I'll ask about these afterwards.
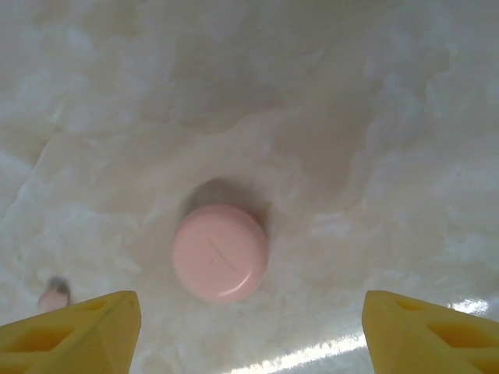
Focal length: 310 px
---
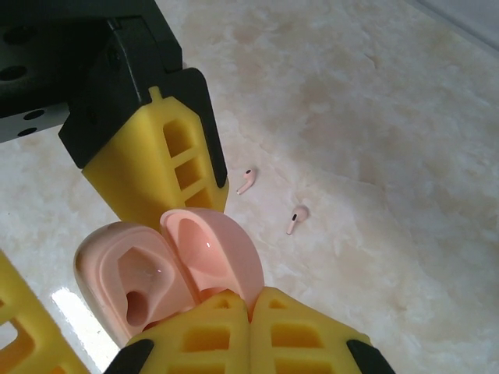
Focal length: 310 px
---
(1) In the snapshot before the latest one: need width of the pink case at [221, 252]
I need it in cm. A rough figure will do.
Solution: 5
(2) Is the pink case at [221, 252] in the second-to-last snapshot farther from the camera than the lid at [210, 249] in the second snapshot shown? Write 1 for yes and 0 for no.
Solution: 1
